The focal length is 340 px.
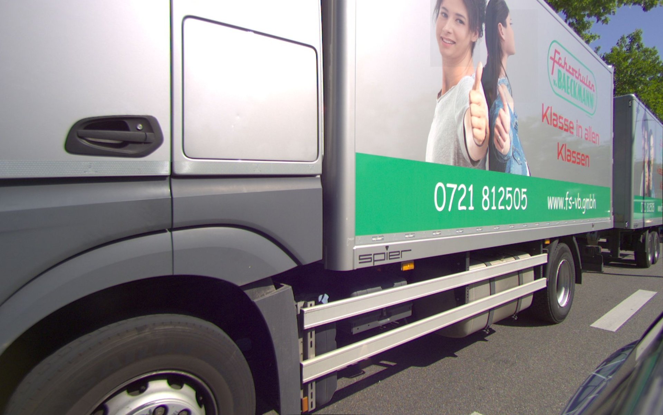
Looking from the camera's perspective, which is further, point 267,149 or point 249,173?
point 267,149

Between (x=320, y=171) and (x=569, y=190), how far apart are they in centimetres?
388

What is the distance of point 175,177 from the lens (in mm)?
1464

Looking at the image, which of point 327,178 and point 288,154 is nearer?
point 288,154

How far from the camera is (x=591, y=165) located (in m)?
4.90

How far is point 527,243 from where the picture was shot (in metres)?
4.29

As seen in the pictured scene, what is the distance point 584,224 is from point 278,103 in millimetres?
4917

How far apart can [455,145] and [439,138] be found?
220 mm

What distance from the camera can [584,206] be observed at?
4758mm

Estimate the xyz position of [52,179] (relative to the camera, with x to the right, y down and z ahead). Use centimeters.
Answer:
(-96, -8, 119)

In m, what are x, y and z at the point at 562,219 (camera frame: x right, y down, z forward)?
(3.03, 0.20, 4.40)

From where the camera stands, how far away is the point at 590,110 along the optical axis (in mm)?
4935

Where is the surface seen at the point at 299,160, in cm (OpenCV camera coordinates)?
(-16, -25, 204)

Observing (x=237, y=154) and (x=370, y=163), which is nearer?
(x=237, y=154)

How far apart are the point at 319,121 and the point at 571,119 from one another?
13.3 feet

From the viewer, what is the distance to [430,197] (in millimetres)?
2518

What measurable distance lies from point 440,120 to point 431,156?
0.29m

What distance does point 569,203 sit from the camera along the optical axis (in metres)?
4.33

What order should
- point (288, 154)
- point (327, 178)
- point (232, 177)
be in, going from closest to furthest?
1. point (232, 177)
2. point (288, 154)
3. point (327, 178)

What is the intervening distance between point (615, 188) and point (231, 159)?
6.77 metres

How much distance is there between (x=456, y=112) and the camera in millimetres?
2722

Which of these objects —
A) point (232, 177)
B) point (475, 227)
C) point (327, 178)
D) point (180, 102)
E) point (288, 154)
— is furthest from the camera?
point (475, 227)

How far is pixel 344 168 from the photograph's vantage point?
1.90 meters
